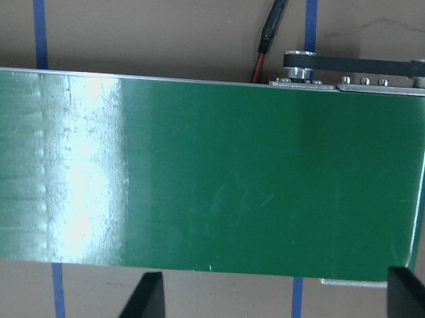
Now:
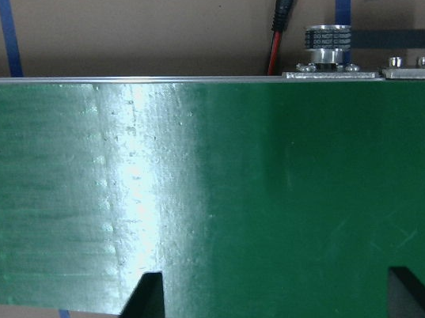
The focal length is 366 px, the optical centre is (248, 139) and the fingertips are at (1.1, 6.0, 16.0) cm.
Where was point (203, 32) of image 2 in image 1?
[204, 48]
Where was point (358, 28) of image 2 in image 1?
[321, 55]
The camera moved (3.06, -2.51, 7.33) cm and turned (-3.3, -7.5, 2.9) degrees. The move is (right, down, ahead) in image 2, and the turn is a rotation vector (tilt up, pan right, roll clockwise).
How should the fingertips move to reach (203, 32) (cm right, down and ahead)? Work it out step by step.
Match in image 1: (204, 48)
Lens distortion: small
With the camera's turn undone = (204, 48) rotated by (3.3, 7.5, -2.9) degrees = (247, 27)
Shift in x = 247 - 203 = 44 px
Pixels from centre = 247 - 248 = -1 px
Depth = (focal length * move right - pixels from centre * move ahead) / shift = (366 * 3.06 - (-1) * 7.33) / 44 = (1119.96 - (-7.33)) / 44 = 1127.29 / 44 = 25.6 cm
Right of the camera = (x - centre x) * depth / focal length = (203 - 248) * 25.6 / 366 = -3.1 cm
Down from the camera = (y - centre y) * depth / focal length = (32 - 139) * 25.6 / 366 = -7.5 cm
Offset = (right, down, depth) - fingertips = (-3.1, -7.5, 25.6) - (1.1, 6.0, 16.0) = (-4.2, -13.5, 9.6) cm
Between the fingers? no
